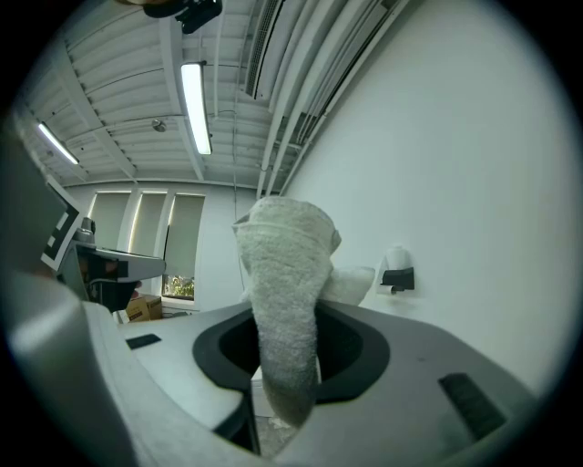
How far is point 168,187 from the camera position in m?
2.398

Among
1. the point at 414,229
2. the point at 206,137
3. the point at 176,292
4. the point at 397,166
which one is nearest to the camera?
the point at 414,229

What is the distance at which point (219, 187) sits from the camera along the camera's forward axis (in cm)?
277.9

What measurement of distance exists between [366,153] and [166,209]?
3435 millimetres

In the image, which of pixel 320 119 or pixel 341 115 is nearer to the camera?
pixel 341 115

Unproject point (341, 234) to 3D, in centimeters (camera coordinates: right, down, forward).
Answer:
(38.4, 6.1, 101.8)

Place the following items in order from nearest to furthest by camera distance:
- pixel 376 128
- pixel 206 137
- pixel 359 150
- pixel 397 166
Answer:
pixel 397 166
pixel 376 128
pixel 359 150
pixel 206 137

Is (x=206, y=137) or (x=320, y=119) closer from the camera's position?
(x=320, y=119)

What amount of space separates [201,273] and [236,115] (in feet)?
8.507

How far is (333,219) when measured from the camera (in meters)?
1.121

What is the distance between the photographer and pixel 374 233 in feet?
2.374

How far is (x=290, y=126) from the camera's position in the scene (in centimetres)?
133.1

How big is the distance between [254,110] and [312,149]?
3.038ft

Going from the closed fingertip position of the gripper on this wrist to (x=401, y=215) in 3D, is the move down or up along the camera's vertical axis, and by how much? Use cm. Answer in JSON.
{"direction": "up", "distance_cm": 10.8}

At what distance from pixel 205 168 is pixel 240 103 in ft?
5.182

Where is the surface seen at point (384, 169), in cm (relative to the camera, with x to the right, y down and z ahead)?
(53.8, -33.1, 66.5)

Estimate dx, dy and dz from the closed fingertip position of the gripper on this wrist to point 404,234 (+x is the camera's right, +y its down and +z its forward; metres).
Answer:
(0.553, -0.015, 0.442)

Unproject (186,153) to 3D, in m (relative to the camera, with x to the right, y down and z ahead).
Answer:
(-1.880, -1.313, 1.938)

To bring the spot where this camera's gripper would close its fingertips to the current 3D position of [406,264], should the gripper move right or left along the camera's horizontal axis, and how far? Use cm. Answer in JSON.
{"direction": "right", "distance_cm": 53.4}

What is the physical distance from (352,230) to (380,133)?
0.664m

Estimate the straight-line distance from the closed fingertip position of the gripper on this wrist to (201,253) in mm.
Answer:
2773

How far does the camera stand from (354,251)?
34.09 inches

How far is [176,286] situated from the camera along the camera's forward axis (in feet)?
6.616

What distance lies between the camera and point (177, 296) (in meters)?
1.948

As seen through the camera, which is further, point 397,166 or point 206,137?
point 206,137

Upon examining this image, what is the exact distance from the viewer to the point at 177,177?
2.274m

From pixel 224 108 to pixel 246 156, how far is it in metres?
0.931
